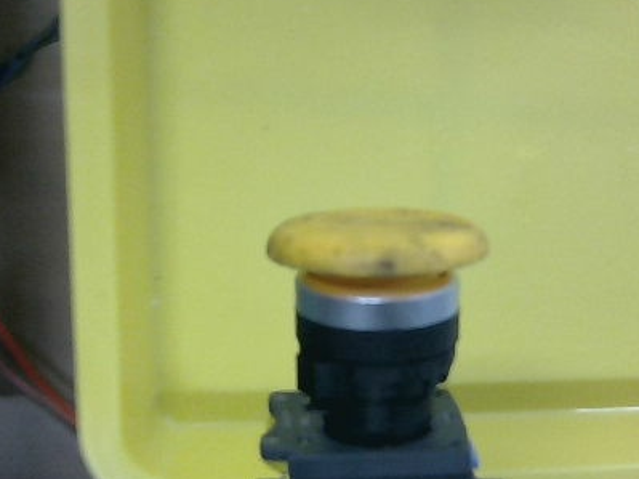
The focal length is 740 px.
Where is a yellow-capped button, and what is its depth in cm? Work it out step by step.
Location: (381, 242)
Opposite edges: (268, 243), (486, 243)
Size in the image = 486 - 268 = 218 px
Real size ≈ 4.1 cm
Distance from the camera = focal length · real size / size in the image = 740 · 4.1 / 218 = 13.9 cm
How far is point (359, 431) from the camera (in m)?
0.14
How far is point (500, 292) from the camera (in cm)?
29.5
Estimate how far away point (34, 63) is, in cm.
26.0
